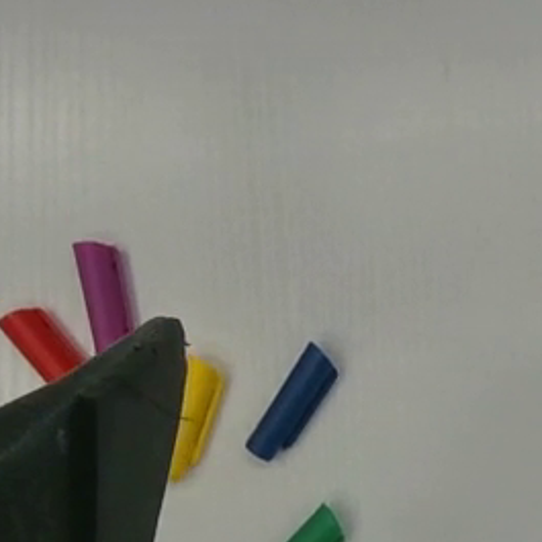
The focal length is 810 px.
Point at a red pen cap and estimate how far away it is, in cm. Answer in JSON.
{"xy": [39, 338], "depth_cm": 27.4}
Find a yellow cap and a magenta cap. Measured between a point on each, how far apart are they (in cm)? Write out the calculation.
Yellow cap: at (203, 391), depth ≈ 27.1 cm
Magenta cap: at (99, 258), depth ≈ 27.8 cm
Offset in the image plane ≈ 5.8 cm
Depth offset = 27.8 - 27.1 = 0.7 cm
Straight-line distance = √(offset in the image plane² + depth offset²) = √(5.8² + 0.7²) = 5.8 cm
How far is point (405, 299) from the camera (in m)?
0.283
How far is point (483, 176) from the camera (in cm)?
28.9
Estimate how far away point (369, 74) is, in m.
0.294
